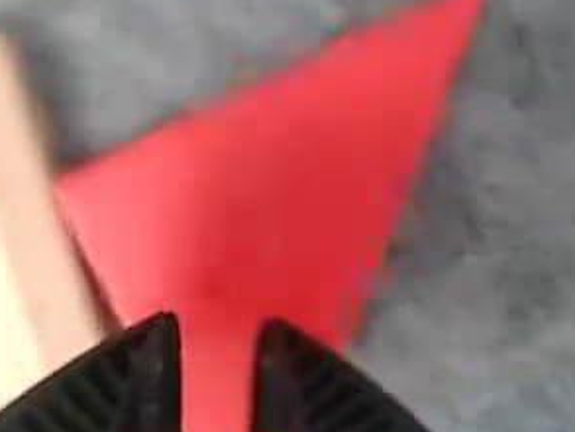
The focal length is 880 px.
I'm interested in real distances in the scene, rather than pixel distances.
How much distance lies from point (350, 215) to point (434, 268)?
0.65 inches

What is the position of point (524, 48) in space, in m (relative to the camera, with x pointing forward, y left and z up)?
(0.136, -0.036, 0.026)

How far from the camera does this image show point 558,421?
148 millimetres

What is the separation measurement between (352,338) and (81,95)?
0.191 feet

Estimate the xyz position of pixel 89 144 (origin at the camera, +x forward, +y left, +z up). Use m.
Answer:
(0.138, 0.031, 0.011)

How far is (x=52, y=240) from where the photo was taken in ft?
0.431

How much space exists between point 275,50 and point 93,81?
1.13 inches

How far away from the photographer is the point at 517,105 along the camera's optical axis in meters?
0.138

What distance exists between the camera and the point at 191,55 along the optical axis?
0.444ft

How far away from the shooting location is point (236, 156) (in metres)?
0.136

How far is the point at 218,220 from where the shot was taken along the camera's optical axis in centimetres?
13.7

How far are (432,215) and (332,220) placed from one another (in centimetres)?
1.6

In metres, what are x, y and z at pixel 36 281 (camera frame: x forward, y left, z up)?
(0.133, 0.038, -0.010)

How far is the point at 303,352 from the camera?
119 mm

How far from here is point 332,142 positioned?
0.136 meters

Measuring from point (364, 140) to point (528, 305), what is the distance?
0.125 feet

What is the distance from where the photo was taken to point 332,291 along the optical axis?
0.465ft
